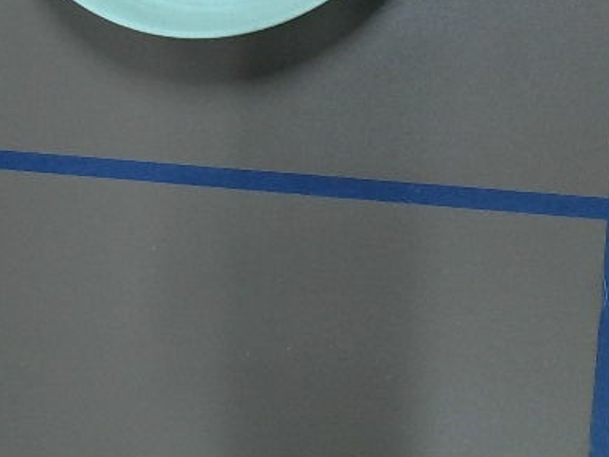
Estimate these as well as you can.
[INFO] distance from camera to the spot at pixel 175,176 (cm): 37.4
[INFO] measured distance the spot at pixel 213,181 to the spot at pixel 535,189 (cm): 15.8
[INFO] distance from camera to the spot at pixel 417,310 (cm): 35.7
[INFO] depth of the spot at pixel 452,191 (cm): 35.4
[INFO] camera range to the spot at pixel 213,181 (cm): 37.2
